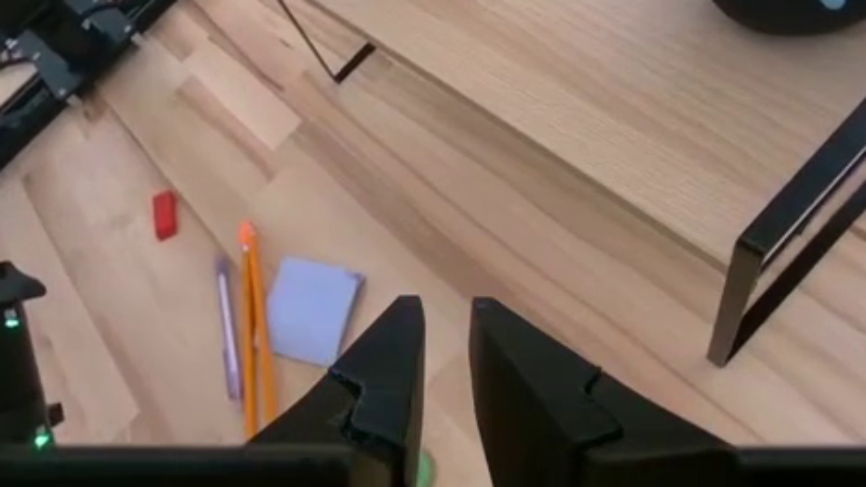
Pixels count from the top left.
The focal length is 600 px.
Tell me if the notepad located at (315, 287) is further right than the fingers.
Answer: No
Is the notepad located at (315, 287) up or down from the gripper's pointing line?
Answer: down
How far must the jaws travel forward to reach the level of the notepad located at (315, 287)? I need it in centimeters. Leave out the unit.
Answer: 33
